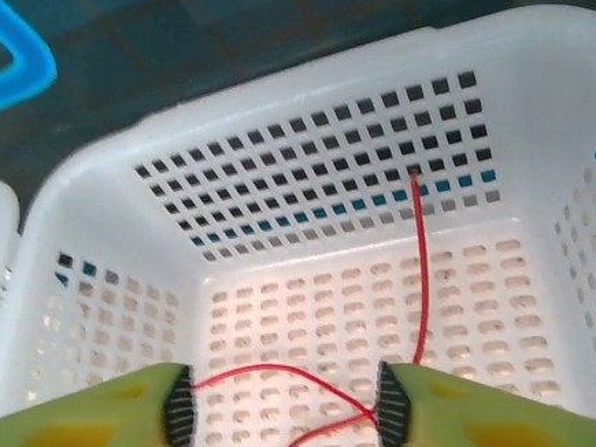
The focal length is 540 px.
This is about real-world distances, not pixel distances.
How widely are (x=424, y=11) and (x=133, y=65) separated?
0.12m

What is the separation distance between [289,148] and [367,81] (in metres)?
0.05

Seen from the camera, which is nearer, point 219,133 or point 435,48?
point 435,48

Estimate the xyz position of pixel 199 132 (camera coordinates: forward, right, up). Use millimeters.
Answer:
(241, -45, 42)

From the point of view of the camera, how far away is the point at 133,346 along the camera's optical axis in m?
0.27

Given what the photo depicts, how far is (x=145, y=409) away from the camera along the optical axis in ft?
0.24

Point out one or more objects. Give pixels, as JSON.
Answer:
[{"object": "red cables", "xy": [421, 268]}]

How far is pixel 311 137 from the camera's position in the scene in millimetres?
239

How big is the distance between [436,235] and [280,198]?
0.266ft

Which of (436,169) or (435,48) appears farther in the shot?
(436,169)

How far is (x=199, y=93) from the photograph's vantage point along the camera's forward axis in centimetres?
24.2

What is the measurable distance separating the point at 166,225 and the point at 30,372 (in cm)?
9.8

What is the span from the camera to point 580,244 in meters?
0.22

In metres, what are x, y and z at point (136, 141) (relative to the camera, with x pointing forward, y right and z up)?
(0.251, -0.077, 0.039)

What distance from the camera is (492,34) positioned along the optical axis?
19.7 centimetres

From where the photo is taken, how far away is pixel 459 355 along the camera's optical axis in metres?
0.25

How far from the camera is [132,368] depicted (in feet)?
0.89

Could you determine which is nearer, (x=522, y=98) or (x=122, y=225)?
(x=522, y=98)
